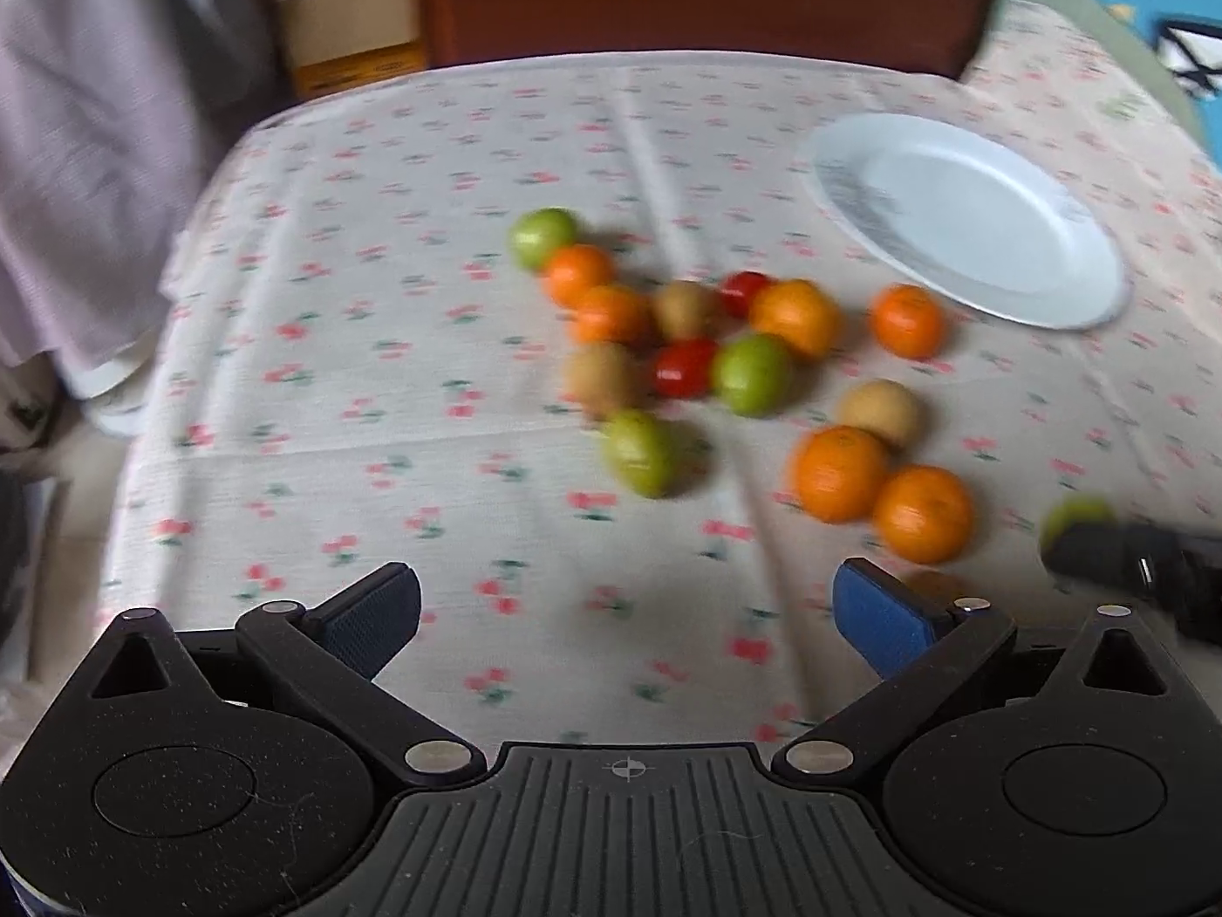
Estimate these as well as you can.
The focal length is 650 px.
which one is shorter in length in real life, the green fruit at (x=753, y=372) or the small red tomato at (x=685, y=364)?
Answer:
The small red tomato.
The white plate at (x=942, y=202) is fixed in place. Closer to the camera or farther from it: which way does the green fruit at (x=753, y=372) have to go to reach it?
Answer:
Farther.
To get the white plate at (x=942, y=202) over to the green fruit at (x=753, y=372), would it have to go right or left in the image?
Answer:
Left.
